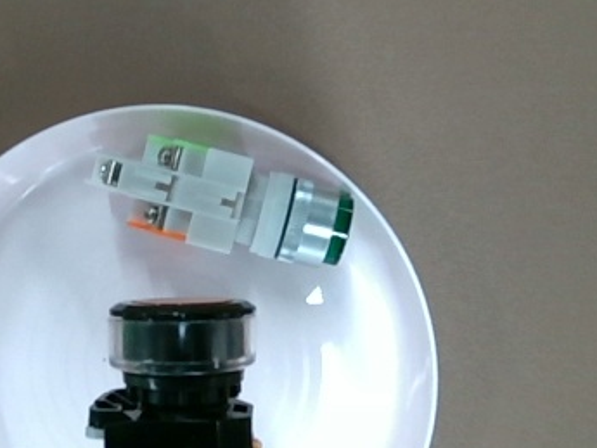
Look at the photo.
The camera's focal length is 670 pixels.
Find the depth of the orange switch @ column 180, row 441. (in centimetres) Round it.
14
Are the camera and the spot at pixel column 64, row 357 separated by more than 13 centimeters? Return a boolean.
True
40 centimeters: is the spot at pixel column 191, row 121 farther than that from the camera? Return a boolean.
False
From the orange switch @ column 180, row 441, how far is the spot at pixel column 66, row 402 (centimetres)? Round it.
11
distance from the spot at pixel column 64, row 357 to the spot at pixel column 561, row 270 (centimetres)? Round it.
18
